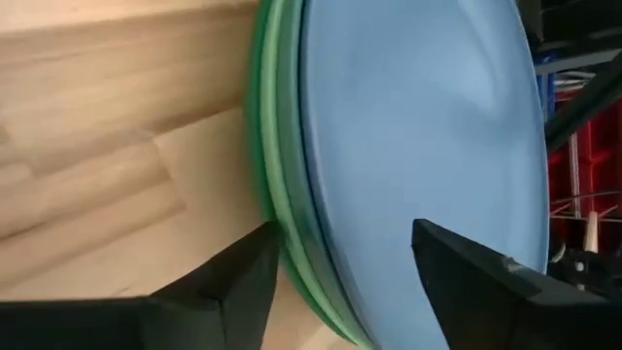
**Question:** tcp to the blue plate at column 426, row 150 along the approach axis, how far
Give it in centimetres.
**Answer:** 9.2 cm

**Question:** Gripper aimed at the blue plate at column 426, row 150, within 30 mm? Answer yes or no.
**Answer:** no

